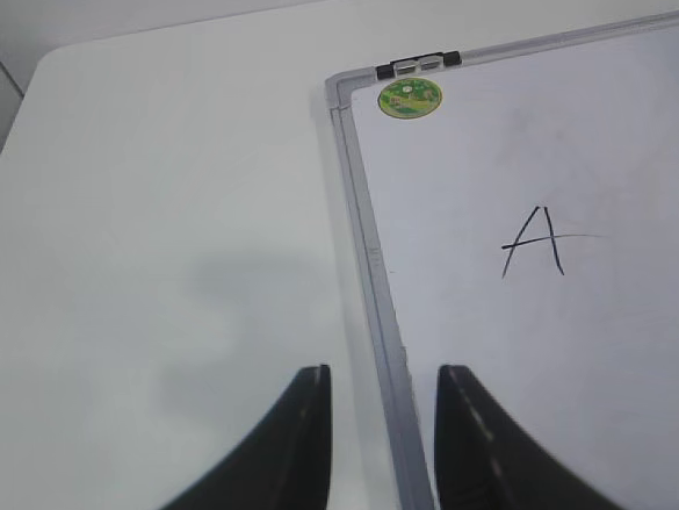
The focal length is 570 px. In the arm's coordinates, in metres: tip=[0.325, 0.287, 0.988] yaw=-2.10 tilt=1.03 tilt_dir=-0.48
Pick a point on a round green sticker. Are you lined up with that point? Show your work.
Round green sticker: at (409, 98)
Spot straight below the gripper: below the picture
Error right in the picture ≈ 0.012 m
Error up in the picture ≈ 0.364 m
Picture right, in the arm's axes = (cos(yaw), sin(yaw)) = (cos(-2.10), sin(-2.10)) = (-0.505, -0.863)
Picture up, in the arm's axes = (-sin(yaw), cos(yaw)) = (0.863, -0.505)
Move = error right * picture right + error up * picture up = 0.012 * (-0.505, -0.863) + 0.364 * (0.863, -0.505) = (0.308, -0.194) m
Target = tip + move = (0.325, 0.287) + (0.308, -0.194) = (0.633, 0.093) m
Length of the move = sqrt(0.308^2 + (-0.194)^2) = 0.364 m
Lined up (within 0.02 m)? 0.364 >= 0.02, so no
